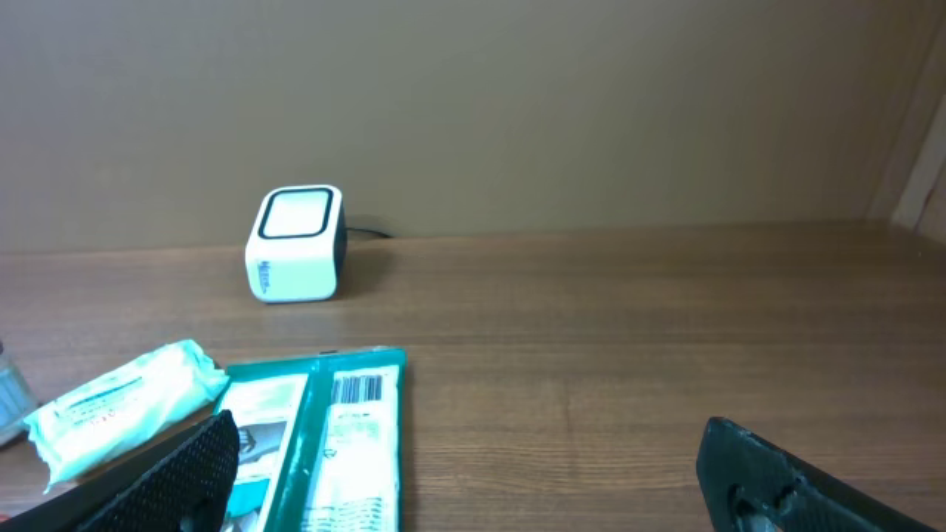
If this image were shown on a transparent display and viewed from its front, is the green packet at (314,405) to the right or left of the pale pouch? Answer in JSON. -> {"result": "right"}
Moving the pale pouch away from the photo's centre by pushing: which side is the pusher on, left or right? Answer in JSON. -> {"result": "right"}
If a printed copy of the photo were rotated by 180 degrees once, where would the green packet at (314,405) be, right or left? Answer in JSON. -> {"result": "right"}
